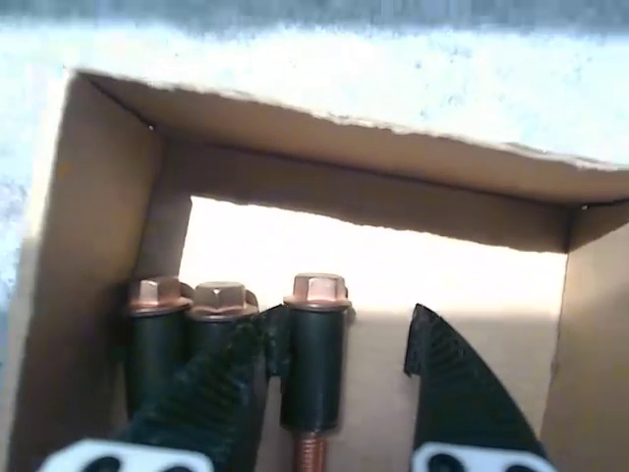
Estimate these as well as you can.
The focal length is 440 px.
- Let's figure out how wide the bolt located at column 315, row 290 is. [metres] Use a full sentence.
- The estimated width of the bolt located at column 315, row 290 is 0.01 m.
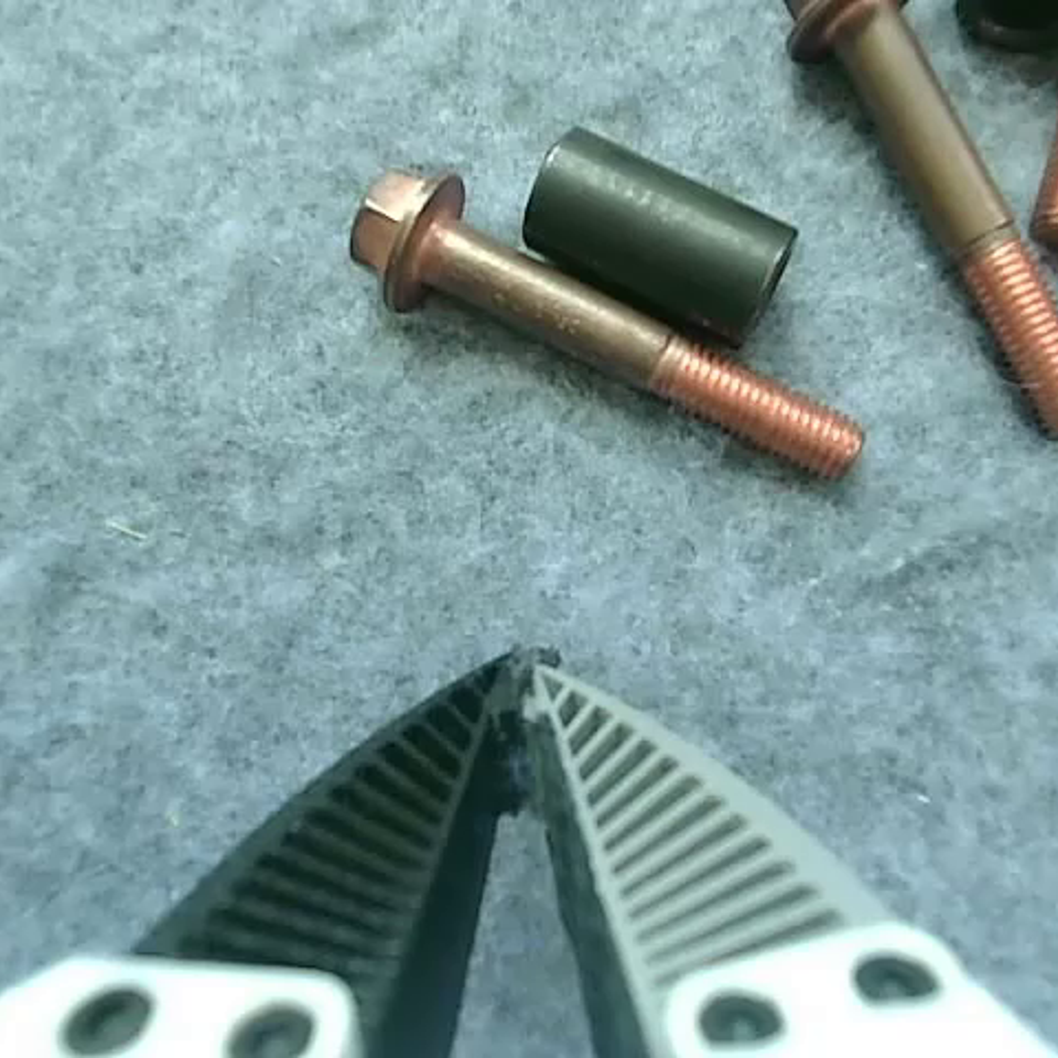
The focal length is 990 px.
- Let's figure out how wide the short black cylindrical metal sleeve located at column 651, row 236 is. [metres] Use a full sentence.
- The estimated width of the short black cylindrical metal sleeve located at column 651, row 236 is 0.02 m.
